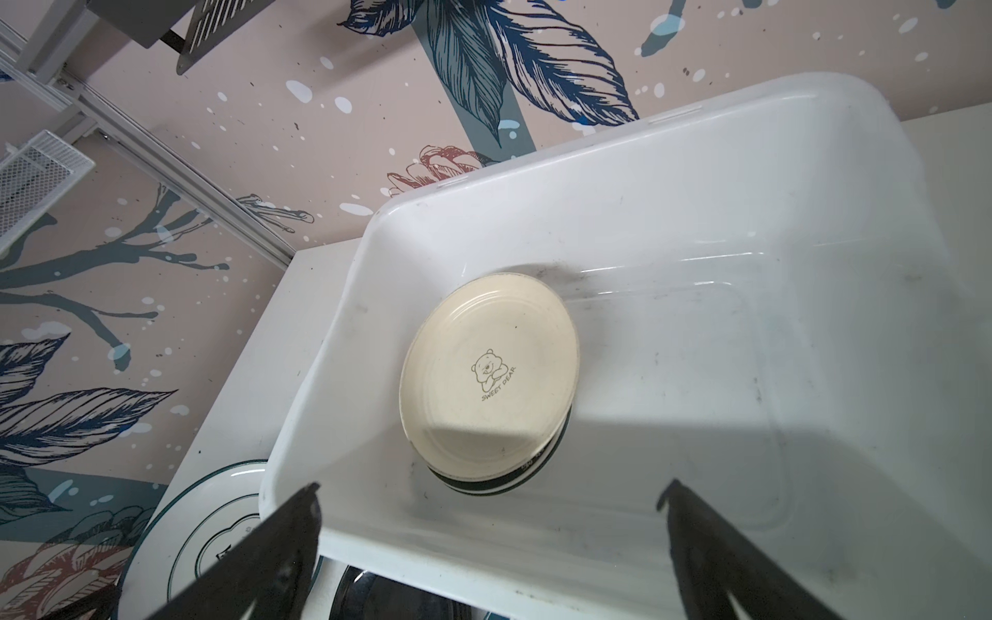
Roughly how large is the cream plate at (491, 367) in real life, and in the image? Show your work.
True size ≈ 19.0 cm
Opposite edges: (424, 458), (556, 295)
Size in pixels = √((556 - 424)² + (458 - 295)²) = 210 px
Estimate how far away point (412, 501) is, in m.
0.361
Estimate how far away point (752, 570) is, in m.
0.065
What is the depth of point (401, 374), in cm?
39.4
